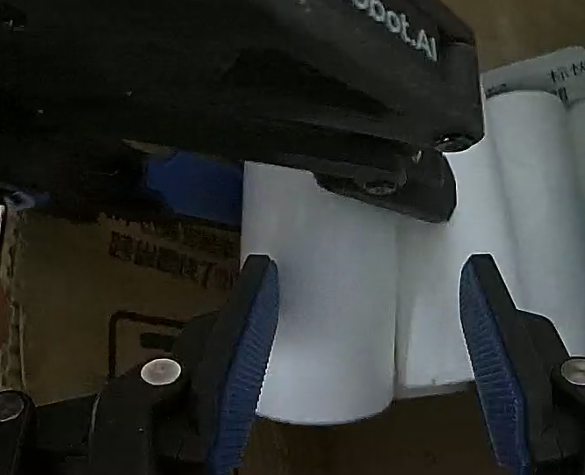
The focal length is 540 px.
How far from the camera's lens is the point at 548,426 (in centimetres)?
6.8

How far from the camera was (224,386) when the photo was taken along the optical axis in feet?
0.268

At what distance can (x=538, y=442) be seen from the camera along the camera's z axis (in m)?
0.066

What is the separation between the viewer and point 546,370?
0.077 m

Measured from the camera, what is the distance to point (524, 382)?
0.075m
